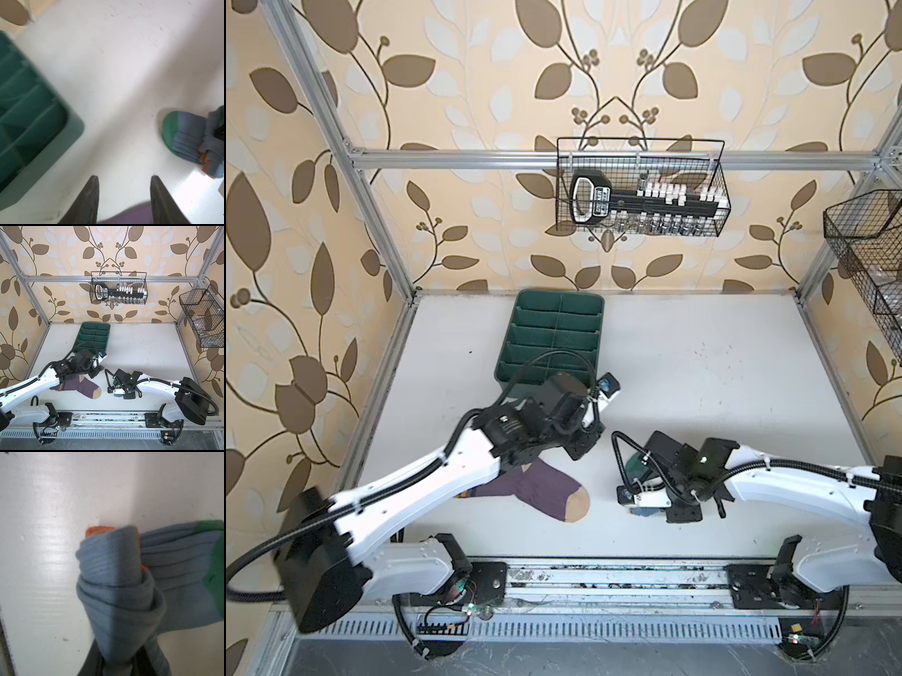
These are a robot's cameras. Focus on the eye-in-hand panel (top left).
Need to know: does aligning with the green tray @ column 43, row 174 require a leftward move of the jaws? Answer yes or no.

yes

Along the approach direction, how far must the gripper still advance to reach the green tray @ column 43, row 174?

Still 125 millimeters.

